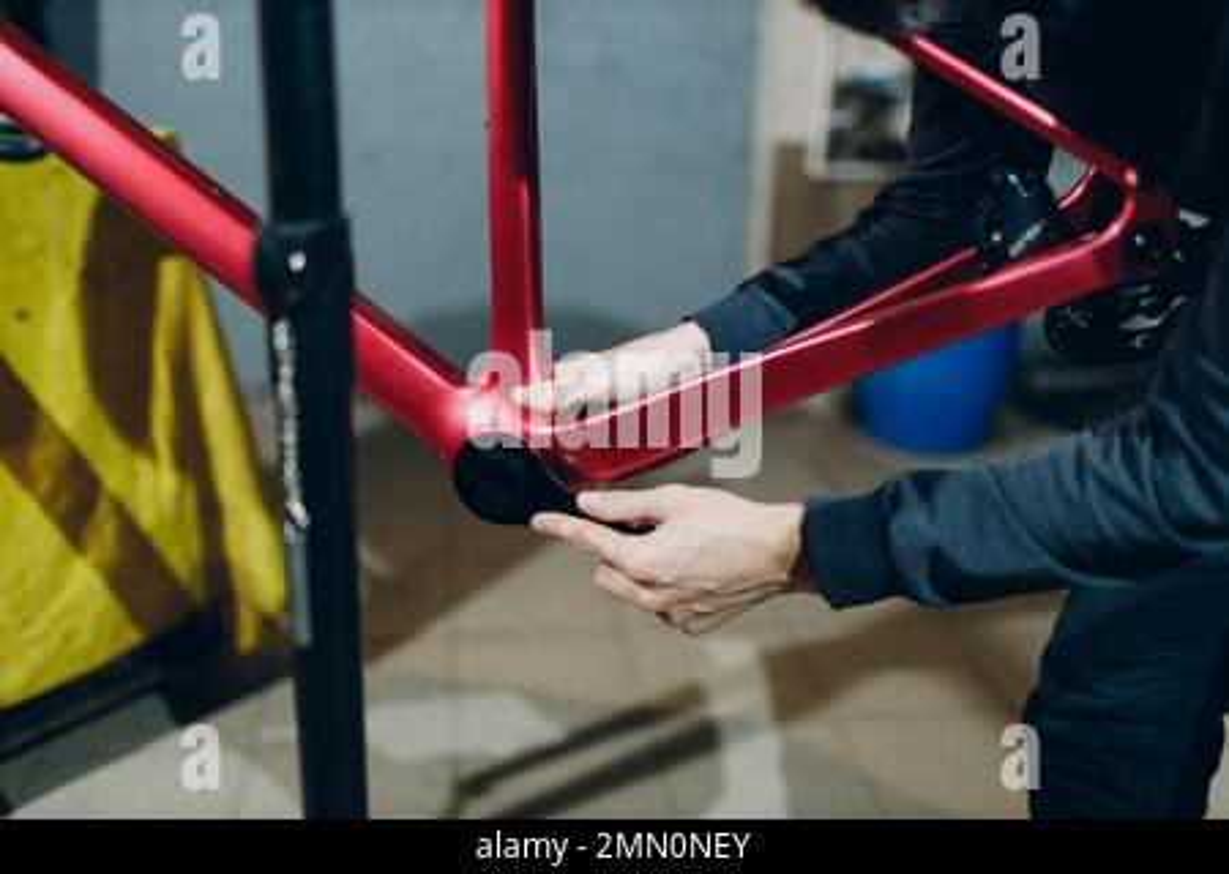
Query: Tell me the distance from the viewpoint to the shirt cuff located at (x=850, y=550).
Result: 3.7 feet
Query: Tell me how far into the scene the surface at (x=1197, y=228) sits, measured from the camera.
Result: 4.1 feet
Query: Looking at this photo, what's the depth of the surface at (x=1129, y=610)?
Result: 4.1 feet
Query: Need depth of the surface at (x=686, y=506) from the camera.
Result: 3.9 feet
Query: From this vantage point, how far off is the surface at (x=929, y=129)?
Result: 4.6 feet
